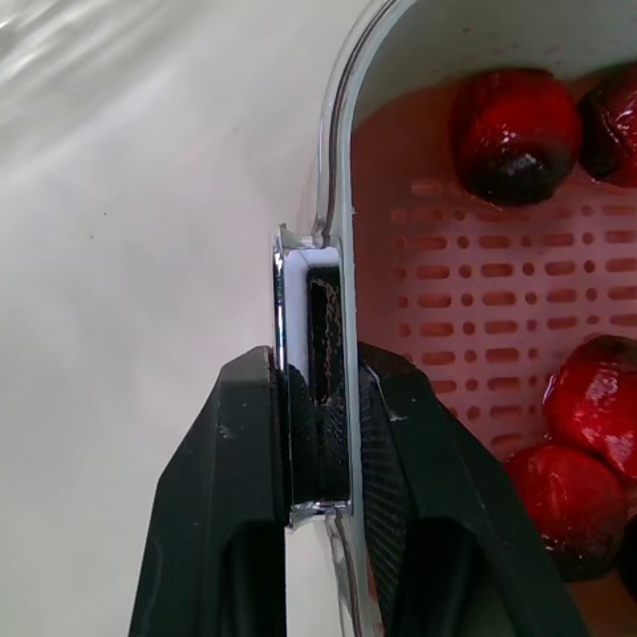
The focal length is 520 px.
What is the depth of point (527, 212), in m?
0.132
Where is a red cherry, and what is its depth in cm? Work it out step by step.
Position in the image: (515, 125)
Edges: (515, 69), (515, 205)
Apparent size = 205 − 69 = 136 px
Real size ≈ 2.9 cm
Depth = focal length × real size / apparent size = 520 × 2.9 / 136 = 11.1 cm
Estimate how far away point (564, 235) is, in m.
0.133
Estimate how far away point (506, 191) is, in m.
0.118
